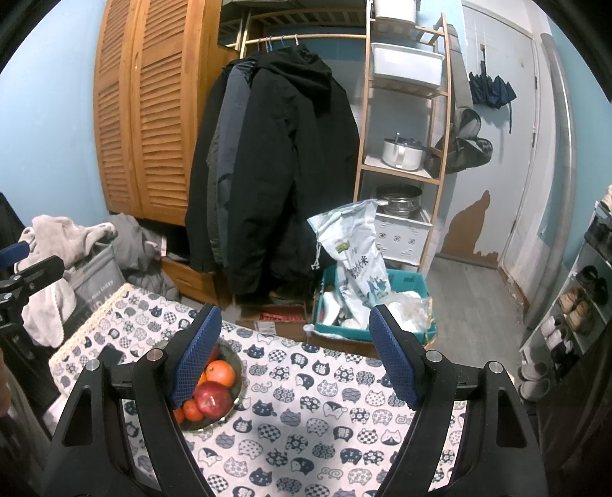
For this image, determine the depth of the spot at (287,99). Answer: 54.6 centimeters.
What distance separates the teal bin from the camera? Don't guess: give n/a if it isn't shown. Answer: 76.0 centimeters.
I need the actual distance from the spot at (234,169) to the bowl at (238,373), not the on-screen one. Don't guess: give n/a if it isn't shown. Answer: 49.5 centimeters.
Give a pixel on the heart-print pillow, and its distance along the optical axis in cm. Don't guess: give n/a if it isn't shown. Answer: n/a
